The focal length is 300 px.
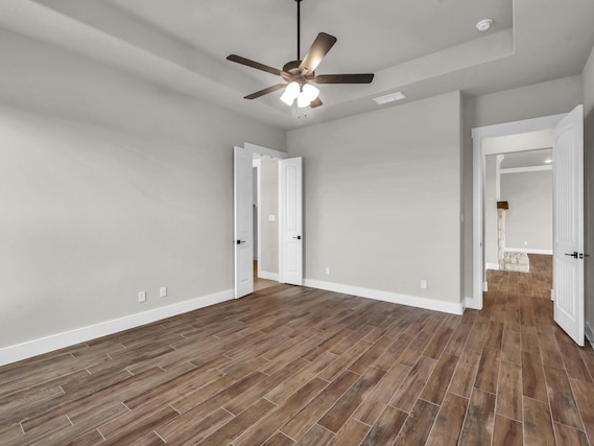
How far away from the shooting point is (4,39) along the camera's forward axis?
2595 millimetres

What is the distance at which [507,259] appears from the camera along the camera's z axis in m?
7.58

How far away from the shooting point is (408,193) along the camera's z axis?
4498 mm

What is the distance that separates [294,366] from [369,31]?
3.38 meters

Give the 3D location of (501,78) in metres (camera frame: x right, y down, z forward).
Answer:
(2.45, -1.73, 3.74)

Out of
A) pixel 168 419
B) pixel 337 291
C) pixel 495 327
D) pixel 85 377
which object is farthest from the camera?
pixel 337 291

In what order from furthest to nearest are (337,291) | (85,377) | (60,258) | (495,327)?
1. (337,291)
2. (495,327)
3. (60,258)
4. (85,377)

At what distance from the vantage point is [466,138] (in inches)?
171

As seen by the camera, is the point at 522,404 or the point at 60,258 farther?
the point at 60,258

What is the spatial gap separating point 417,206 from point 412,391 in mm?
2726

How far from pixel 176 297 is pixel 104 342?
1.00 m

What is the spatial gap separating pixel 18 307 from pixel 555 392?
4.48 m

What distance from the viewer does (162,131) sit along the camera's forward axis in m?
3.77

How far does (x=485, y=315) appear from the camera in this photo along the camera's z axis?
13.3ft

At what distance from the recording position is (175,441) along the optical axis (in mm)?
1755

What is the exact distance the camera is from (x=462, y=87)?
3959mm

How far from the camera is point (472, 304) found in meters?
4.35

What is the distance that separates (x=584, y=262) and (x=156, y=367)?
4301 mm

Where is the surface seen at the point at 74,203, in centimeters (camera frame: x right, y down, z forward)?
(-225, -20, 299)

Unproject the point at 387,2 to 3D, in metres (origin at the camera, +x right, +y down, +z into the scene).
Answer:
(0.81, -1.98, 2.77)

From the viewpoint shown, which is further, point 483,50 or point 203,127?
point 203,127

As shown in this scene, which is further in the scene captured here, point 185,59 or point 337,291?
point 337,291

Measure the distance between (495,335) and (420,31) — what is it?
11.0 ft
